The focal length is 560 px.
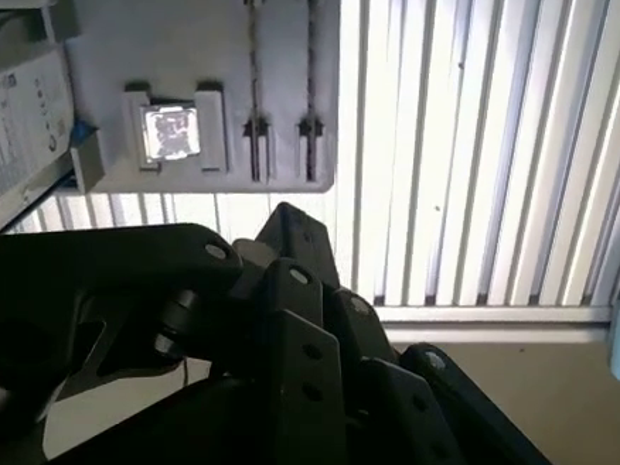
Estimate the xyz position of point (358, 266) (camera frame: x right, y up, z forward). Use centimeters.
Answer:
(3.7, -2.6, 42.8)

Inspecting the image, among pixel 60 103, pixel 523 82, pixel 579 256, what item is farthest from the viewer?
pixel 579 256

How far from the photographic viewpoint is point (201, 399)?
7.9 centimetres

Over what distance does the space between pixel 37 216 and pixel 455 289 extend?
323 millimetres

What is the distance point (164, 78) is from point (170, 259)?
282 mm

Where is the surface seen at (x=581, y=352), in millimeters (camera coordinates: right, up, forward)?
(256, -114, 539)

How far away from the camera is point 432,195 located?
1.315 feet

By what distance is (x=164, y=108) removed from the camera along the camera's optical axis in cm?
35.7

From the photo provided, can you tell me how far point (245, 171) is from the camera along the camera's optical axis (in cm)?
38.1

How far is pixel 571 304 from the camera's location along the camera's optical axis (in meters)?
0.441

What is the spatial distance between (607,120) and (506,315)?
16.0cm

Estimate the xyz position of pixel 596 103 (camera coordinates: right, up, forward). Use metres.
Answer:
(0.183, 0.082, 0.370)

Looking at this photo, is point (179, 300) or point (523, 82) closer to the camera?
point (179, 300)

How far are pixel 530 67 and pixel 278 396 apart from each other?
1.120ft

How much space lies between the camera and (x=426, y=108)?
0.372 m

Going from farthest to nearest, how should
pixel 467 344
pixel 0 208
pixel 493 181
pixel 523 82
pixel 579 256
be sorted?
pixel 467 344 > pixel 579 256 > pixel 493 181 > pixel 523 82 > pixel 0 208

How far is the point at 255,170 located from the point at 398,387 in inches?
11.14

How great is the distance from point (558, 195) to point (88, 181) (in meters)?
0.320

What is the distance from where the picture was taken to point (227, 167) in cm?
37.7

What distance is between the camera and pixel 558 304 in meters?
0.444

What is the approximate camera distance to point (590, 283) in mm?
439

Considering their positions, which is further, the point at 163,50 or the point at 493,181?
the point at 493,181

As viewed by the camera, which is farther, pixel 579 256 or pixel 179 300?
pixel 579 256
